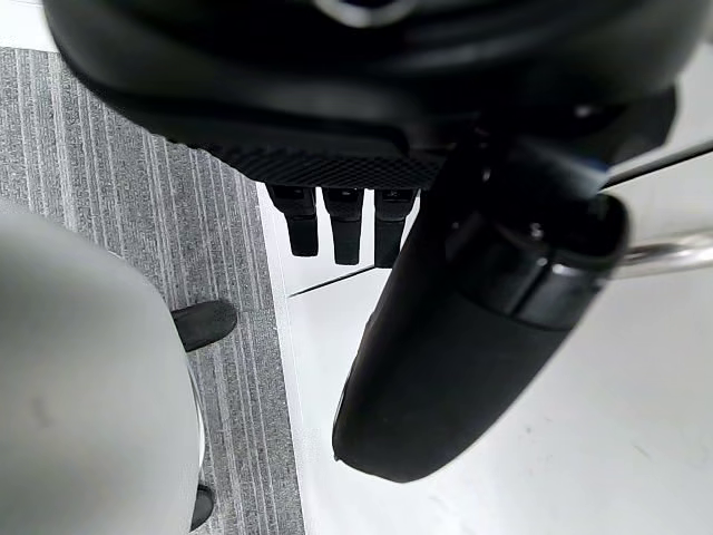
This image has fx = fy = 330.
distance camera the spot at pixel (583,324)
4.5 inches
Estimate the distance that separates the spot at pixel (35,112) and the spot at pixel (28,64).
3.0 inches
Distance between the spot at pixel (45,186) and the spot at pixel (406,389) please
25.7 inches
How far is the spot at pixel (45,186) from me, looking through this camera?
18.5 inches
What's the depth to the spot at pixel (406,389)?
2.4 inches
The spot at pixel (28,64) is how far from the camera?
18.6 inches
